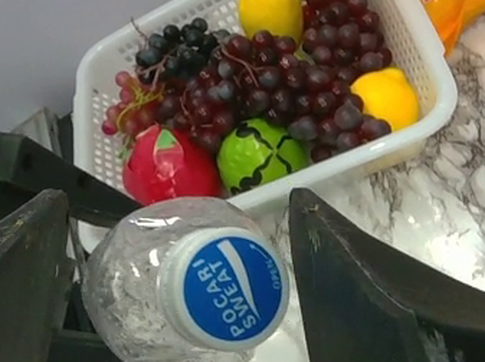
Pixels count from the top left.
- to line up with the white cap @ <222, 279>, should the gripper go left or right?
A: right
B: left
- A
- Considering the location of the white cap @ <222, 279>, what displacement along the camera's left/right, up/down and forward/back would the bottle @ <184, 290> need to reach it?
- 0.9 cm to the right, 0.2 cm up, 0.1 cm forward
